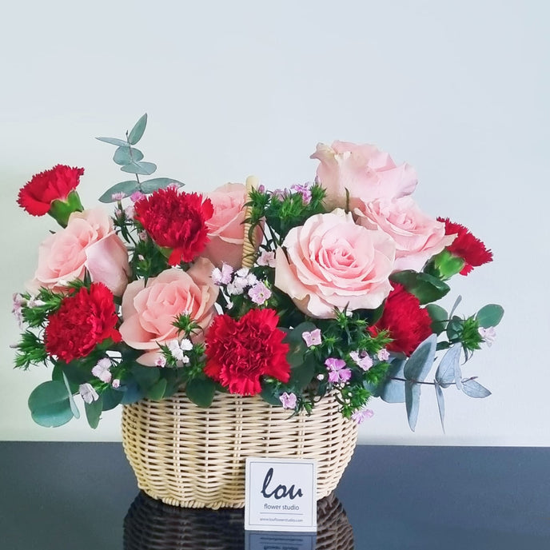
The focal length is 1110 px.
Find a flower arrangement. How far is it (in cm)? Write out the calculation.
Location: (245, 290)
Edge pixels: (13, 298), (497, 306)
Span in pixels = √((497 − 13)² + (306 − 298)²) = 484 px
Real span ≈ 36.4 cm
Depth = focal length × real span ÷ span in pixels = 1110 × 36.4 ÷ 484 = 83.5 cm
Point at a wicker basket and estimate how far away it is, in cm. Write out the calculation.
Location: (225, 443)
Edge pixels: (125, 451), (355, 438)
Span in pixels = √((355 − 125)² + (451 − 438)²) = 230 px
Real span ≈ 18.5 cm
Depth = focal length × real span ÷ span in pixels = 1110 × 18.5 ÷ 230 = 89.3 cm
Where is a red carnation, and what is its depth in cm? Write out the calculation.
Location: (246, 351)
Edge pixels: (205, 372), (284, 333)
Span in pixels = √((284 − 205)² + (372 − 333)²) = 88 px
Real span ≈ 6.2 cm
Depth = focal length × real span ÷ span in pixels = 1110 × 6.2 ÷ 88 = 78.2 cm
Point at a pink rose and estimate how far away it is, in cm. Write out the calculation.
Location: (335, 265)
Edge pixels: (276, 268), (392, 263)
Span in pixels = √((392 − 276)² + (268 − 263)²) = 116 px
Real span ≈ 8.5 cm
Depth = focal length × real span ÷ span in pixels = 1110 × 8.5 ÷ 116 = 81.3 cm
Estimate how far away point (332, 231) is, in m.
0.809
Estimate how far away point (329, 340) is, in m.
0.811
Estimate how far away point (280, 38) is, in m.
1.082
